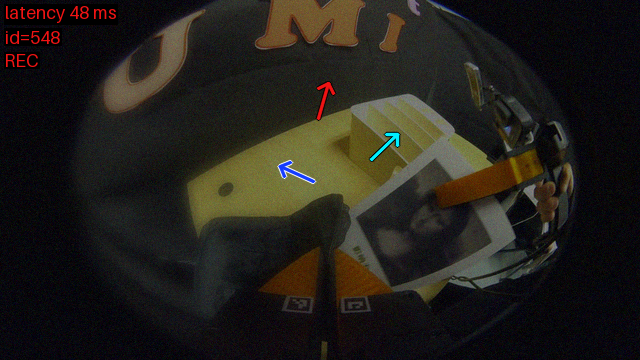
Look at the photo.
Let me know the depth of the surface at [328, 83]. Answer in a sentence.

The photo places the surface at [328, 83] at a depth of 545 millimetres.

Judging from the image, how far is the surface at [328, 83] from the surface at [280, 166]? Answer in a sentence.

The direct distance between the surface at [328, 83] and the surface at [280, 166] works out to 403 millimetres.

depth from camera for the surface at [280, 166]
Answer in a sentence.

The surface at [280, 166] lies at roughly 530 millimetres from the camera.

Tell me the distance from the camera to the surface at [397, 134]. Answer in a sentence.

The camera is separated from the surface at [397, 134] by 417 millimetres.

